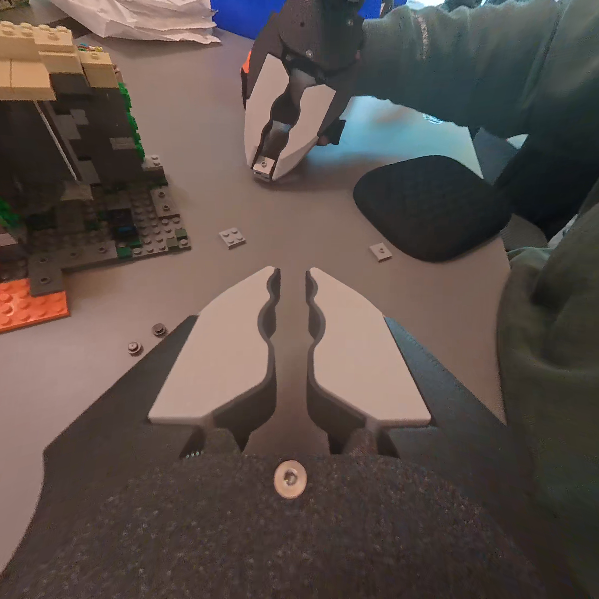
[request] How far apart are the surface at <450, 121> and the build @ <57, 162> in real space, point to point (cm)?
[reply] 41 cm
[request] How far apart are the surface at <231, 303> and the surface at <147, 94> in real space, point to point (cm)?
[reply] 35 cm
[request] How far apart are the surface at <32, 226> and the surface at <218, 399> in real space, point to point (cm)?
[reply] 21 cm
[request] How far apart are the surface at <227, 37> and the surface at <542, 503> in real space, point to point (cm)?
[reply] 68 cm
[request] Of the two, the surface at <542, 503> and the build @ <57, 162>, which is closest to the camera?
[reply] the surface at <542, 503>
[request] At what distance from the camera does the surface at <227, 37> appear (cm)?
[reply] 45 cm
